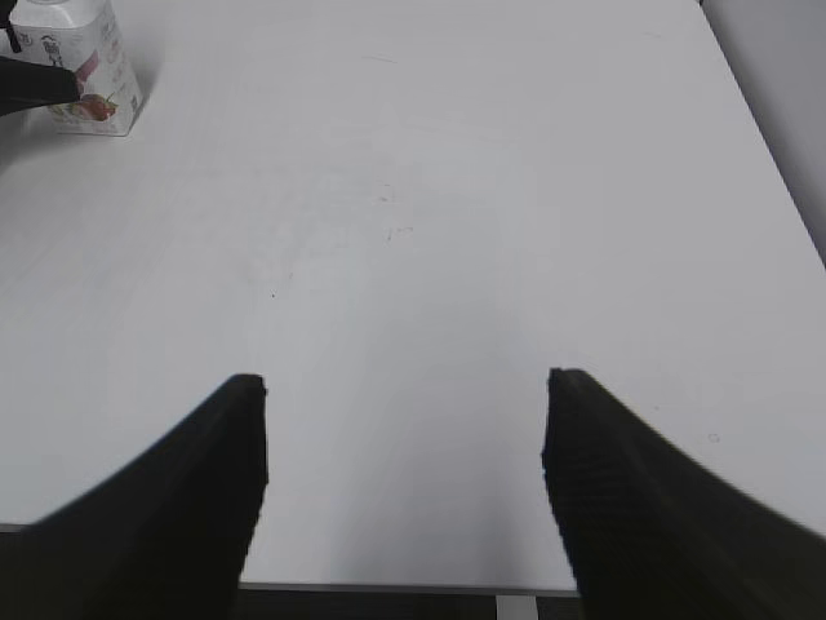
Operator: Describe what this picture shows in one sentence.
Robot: Two dark gripper fingers reach in from the bottom over a mostly empty white tabletop, with a pale printed carton and another dark, pointed object at the top left.
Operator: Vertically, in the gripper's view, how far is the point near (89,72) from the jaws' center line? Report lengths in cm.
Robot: up by 2.3 cm
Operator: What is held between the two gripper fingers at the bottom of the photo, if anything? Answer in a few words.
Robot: Nothing, they are empty.
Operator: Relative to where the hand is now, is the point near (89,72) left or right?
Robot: left
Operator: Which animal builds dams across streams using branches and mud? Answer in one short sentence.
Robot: Beavers build dams from branches and mud.
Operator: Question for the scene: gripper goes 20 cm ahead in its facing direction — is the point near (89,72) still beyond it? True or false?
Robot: true
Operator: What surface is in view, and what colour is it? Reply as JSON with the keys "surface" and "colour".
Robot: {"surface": "tabletop", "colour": "white"}
